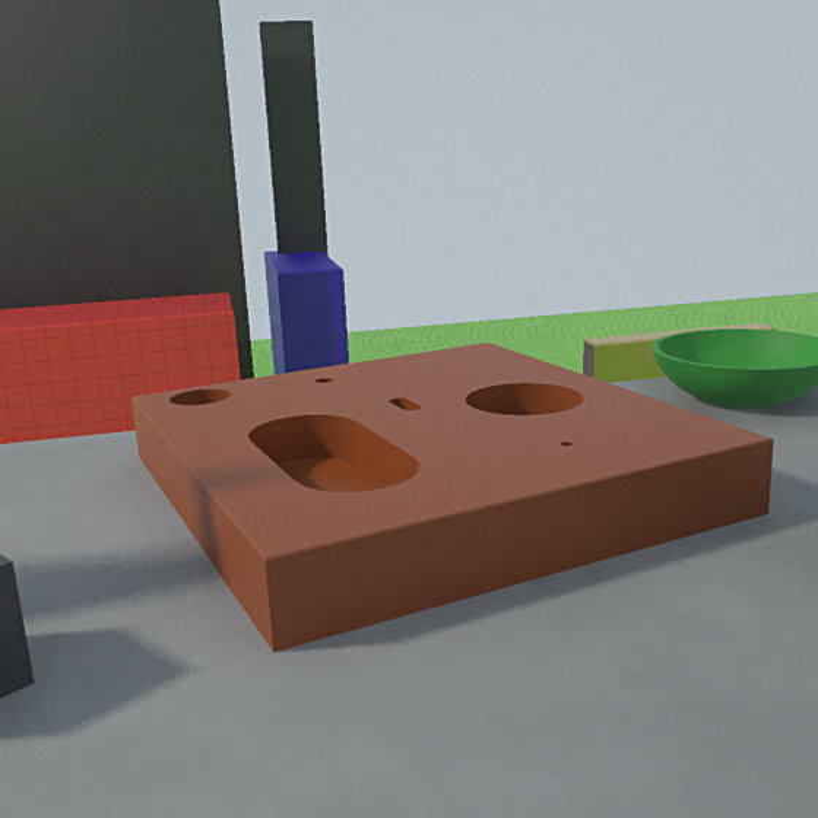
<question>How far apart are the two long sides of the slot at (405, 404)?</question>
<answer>0.007 m</answer>
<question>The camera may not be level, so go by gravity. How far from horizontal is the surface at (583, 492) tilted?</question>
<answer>89°</answer>
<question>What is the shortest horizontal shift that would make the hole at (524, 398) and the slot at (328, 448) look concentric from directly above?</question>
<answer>0.083 m</answer>
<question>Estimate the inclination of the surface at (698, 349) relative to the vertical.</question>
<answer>32°</answer>
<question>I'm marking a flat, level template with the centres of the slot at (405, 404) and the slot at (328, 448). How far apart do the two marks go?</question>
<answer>0.053 m</answer>
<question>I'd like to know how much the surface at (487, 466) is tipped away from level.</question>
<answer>0°</answer>
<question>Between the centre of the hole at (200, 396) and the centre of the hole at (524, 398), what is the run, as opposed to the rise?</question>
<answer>0.124 m</answer>
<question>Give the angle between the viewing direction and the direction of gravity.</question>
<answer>74°</answer>
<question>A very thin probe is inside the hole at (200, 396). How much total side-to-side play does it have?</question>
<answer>0.023 m</answer>
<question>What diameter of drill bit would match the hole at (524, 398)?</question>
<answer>0.043 m</answer>
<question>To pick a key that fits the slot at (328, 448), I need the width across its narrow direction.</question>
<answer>0.038 m</answer>
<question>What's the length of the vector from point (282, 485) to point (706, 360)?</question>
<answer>0.255 m</answer>
